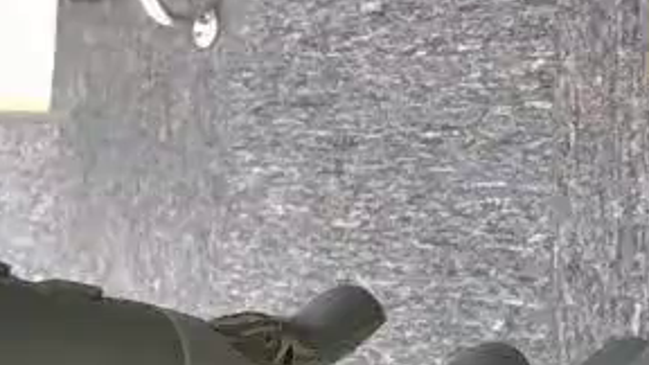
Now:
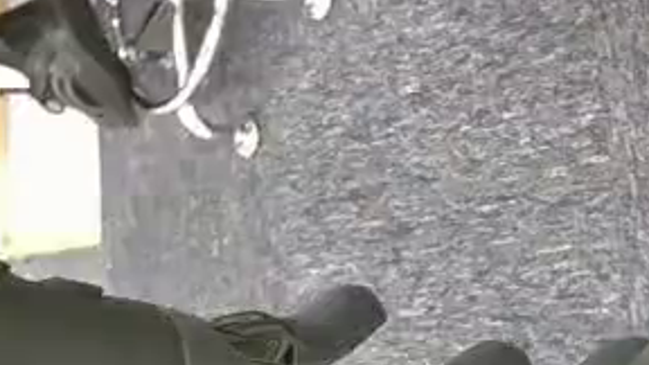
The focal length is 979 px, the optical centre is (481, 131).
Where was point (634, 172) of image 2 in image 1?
[575, 122]
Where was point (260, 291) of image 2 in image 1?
[201, 181]
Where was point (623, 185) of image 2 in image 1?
[562, 133]
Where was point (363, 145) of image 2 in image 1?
[319, 54]
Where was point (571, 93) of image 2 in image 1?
[526, 36]
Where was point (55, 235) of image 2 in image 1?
[6, 95]
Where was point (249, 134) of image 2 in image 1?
[208, 25]
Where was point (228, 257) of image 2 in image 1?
[174, 144]
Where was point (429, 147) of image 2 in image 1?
[382, 67]
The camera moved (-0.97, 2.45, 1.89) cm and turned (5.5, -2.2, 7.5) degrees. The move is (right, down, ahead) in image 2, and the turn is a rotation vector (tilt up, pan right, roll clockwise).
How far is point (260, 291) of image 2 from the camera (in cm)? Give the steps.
Match in image 1: (201, 181)
Lens distortion: small
Without the rotation = (201, 181) rotated by (-5.5, 2.2, -7.5) degrees = (253, 309)
Disparity in y = 309 - 291 = 18 px
Pixels from centre = 309 - 131 = 178 px
Depth = (focal length * move down - pixels from centre * move ahead) / disparity = (979 * 2.45 - 178 * 1.89) / 18 = (2398.55 - 336.42) / 18 = 2062.13 / 18 = 114.6 cm
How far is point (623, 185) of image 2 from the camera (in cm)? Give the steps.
Match in image 1: (562, 133)
Lens distortion: small
Without the rotation = (562, 133) rotated by (-5.5, 2.2, -7.5) degrees = (606, 214)
Disparity in y = 214 - 185 = 29 px
Pixels from centre = 214 - 131 = 83 px
Depth = (focal length * move down - pixels from centre * move ahead) / disparity = (979 * 2.45 - 83 * 1.89) / 29 = (2398.55 - 156.87) / 29 = 2241.68 / 29 = 77.3 cm
